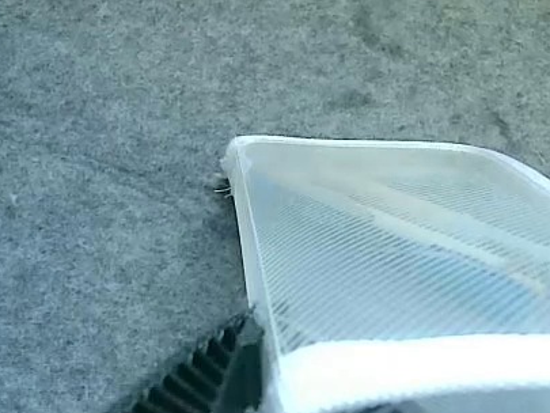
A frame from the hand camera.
Query: Tell me the distance between the camera and point x=155, y=154. Measure in cm. Number only.
Result: 29.5
Query: Tell me the distance between the camera and point x=193, y=52. Measure in cm. Number only.
Result: 31.7
Query: Tell me the distance between the camera and point x=230, y=351. Measure in cm. Number only.
Result: 12.2
